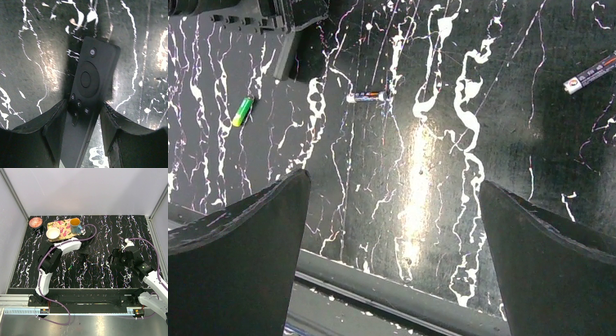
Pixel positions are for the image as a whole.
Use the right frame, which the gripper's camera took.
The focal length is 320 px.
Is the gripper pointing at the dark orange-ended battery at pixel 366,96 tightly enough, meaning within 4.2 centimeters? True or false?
False
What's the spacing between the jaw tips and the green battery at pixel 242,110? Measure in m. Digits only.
0.320
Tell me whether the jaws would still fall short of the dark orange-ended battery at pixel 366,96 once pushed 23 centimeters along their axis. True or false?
False
